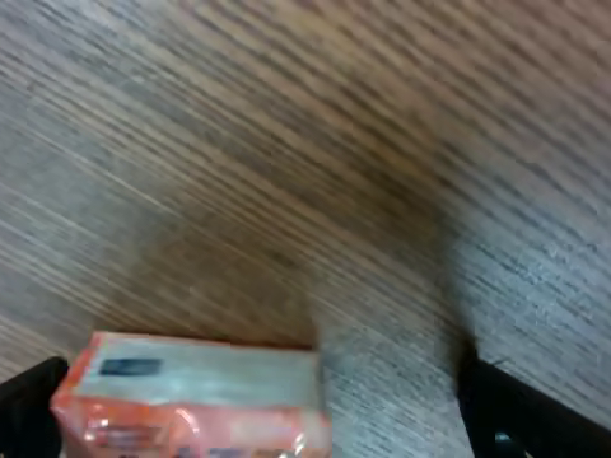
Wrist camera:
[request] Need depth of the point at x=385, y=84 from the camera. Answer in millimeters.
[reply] Somewhere near 78 mm.
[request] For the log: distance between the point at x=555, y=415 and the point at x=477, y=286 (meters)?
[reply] Close to 0.028 m.
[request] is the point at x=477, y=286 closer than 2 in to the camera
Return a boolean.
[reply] False
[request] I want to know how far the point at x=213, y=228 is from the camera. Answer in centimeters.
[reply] Around 8.8 cm.
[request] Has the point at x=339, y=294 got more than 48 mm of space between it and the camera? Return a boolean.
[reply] True
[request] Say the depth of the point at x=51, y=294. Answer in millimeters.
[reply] Looks like 94 mm.
